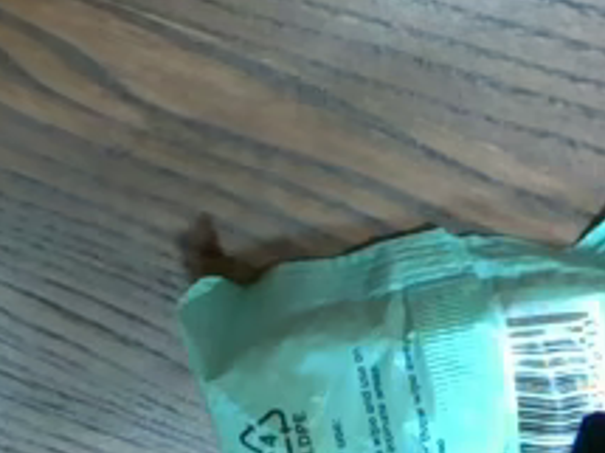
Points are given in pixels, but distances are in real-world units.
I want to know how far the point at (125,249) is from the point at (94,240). around 6 mm
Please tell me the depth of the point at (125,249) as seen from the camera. around 166 mm
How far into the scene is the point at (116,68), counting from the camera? around 154 mm
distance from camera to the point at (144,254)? around 167 mm
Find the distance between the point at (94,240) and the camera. around 165 mm
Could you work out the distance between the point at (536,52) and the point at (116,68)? around 69 mm
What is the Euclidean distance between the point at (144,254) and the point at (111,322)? around 15 mm
